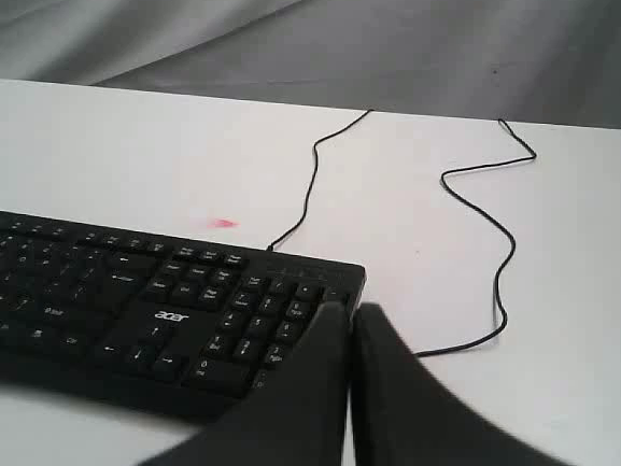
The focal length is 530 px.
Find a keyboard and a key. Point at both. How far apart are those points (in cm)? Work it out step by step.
Keyboard: at (158, 323), depth ~ 32.6 cm
Key: at (216, 376), depth ~ 29.5 cm
Difference in the image plane ~ 4.9 cm
Depth difference = 32.6 - 29.5 = 3.1 cm
Distance = sqrt(difference in the image plane**2 + depth difference**2) = sqrt(4.9**2 + 3.1**2) = 5.8 cm
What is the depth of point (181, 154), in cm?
57.8
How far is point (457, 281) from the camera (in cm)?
40.6
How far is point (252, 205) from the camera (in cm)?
49.2
